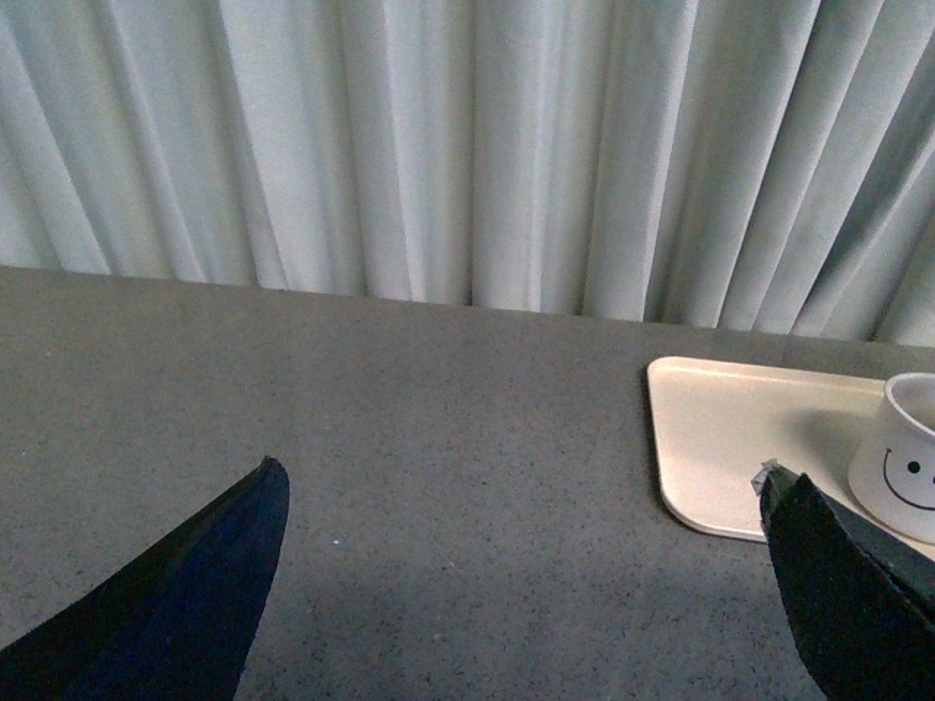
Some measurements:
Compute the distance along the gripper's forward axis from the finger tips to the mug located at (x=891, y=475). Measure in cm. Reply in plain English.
Projected onto the approach axis, the distance from the fingertips to the mug located at (x=891, y=475) comes to 22.8cm.
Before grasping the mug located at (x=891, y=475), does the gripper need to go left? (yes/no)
No
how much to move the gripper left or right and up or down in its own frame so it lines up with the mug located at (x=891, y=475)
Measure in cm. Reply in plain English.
The alignment correction needed for the mug located at (x=891, y=475) in the tool frame is 28.6cm to the right and 20.0cm down.
